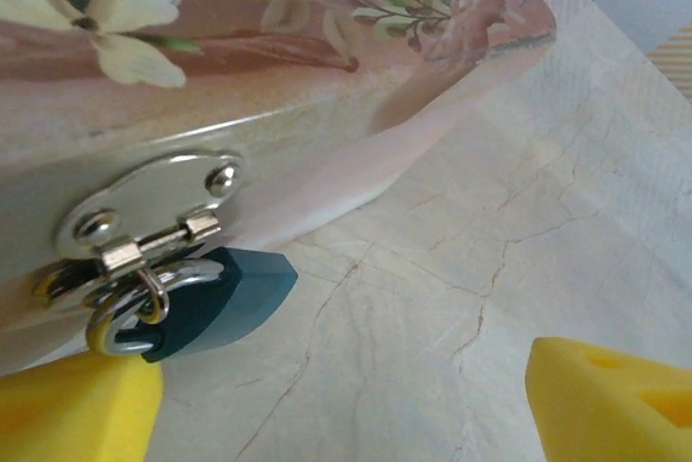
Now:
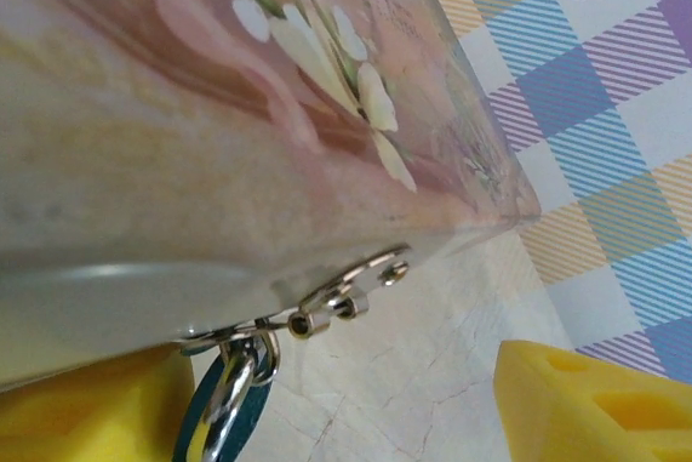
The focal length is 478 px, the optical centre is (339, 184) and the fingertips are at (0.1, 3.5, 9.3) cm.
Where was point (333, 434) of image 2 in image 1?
[360, 277]
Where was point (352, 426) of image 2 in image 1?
[385, 269]
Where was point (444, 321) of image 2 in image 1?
[521, 163]
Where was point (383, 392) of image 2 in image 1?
[430, 236]
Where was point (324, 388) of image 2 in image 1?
[344, 238]
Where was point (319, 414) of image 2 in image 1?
[339, 260]
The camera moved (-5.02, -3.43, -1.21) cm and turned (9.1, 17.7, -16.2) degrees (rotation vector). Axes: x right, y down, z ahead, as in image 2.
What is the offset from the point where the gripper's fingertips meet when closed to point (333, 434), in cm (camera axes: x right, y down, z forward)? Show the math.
In image 1: (360, 277)
Lens distortion: small
Without the rotation = (360, 277) rotated by (-9.1, -17.7, 16.2) degrees = (167, 345)
Shift in x = 167 - 333 = -166 px
Pixels from centre = 167 - 339 = -172 px
Depth = (focal length · move right - pixels from centre · move ahead) / shift = (478 · (-5.02) - (-172) · (-1.21)) / (-166) = (-2399.56 - 208.12) / (-166) = -2607.68 / (-166) = 15.7 cm
Right of the camera = (x - centre x) · depth / focal length = (333 - 339) · 15.7 / 478 = -0.2 cm
Down from the camera = (y - centre y) · depth / focal length = (434 - 184) · 15.7 / 478 = 8.2 cm
Offset = (right, down, depth) - fingertips = (-0.2, 8.2, 15.7) - (0.1, 3.5, 9.3) = (-0.3, 4.7, 6.4) cm
If I closed now, would that point be between the fingertips? no
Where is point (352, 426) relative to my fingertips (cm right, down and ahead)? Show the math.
In image 1: (385, 269)
Lens distortion: small
Without the rotation = (385, 269) rotated by (-9.1, -17.7, 16.2) degrees = (197, 342)
Shift in x = 197 - 352 = -155 px
Pixels from centre = 197 - 339 = -142 px
Depth = (focal length · move right - pixels from centre · move ahead) / shift = (478 · (-5.02) - (-142) · (-1.21)) / (-155) = (-2399.56 - 171.82) / (-155) = -2571.38 / (-155) = 16.6 cm
Right of the camera = (x - centre x) · depth / focal length = (352 - 339) · 16.6 / 478 = 0.5 cm
Down from the camera = (y - centre y) · depth / focal length = (426 - 184) · 16.6 / 478 = 8.4 cm
Offset = (right, down, depth) - fingertips = (0.5, 8.4, 16.6) - (0.1, 3.5, 9.3) = (0.4, 4.9, 7.3) cm
If I closed now, would that point be between the fingertips? no
